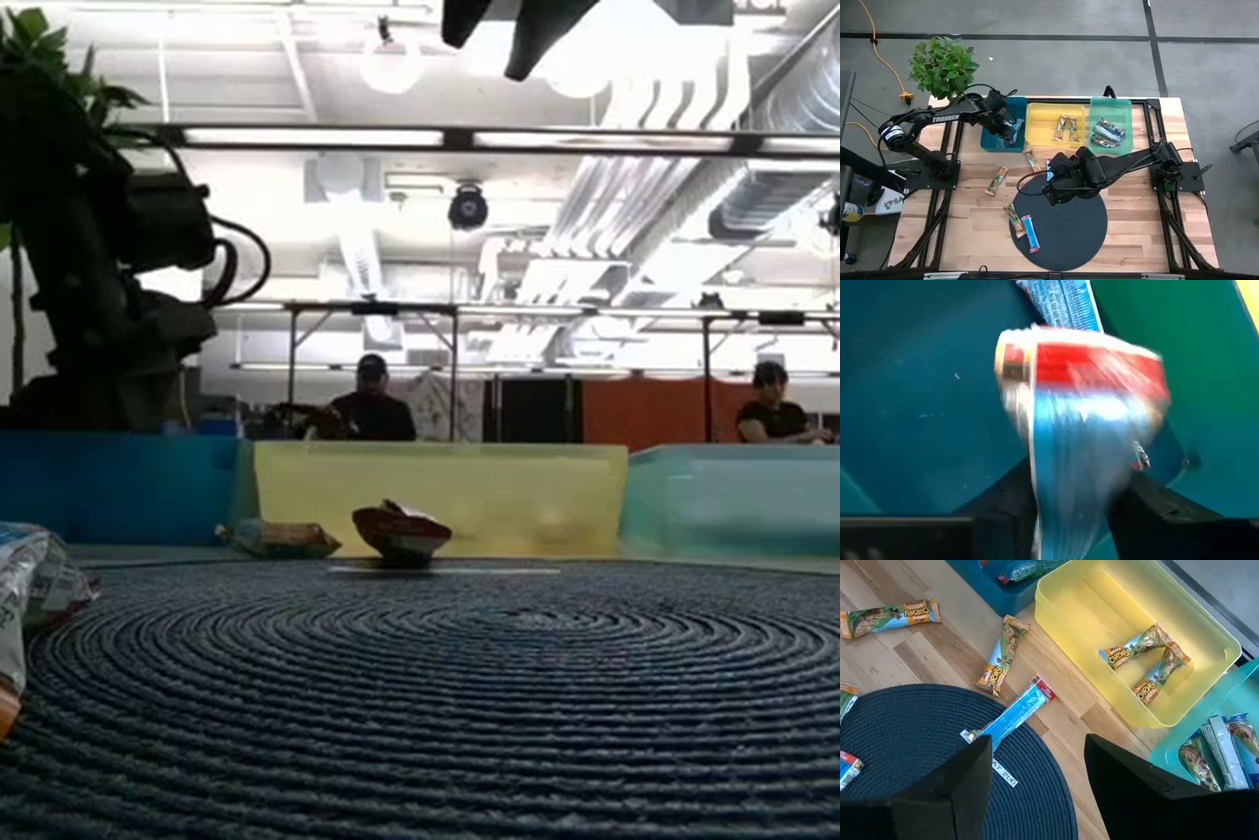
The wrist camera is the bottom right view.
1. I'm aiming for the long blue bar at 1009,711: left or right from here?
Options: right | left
left
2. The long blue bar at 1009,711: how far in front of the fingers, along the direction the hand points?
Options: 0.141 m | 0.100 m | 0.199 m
0.199 m
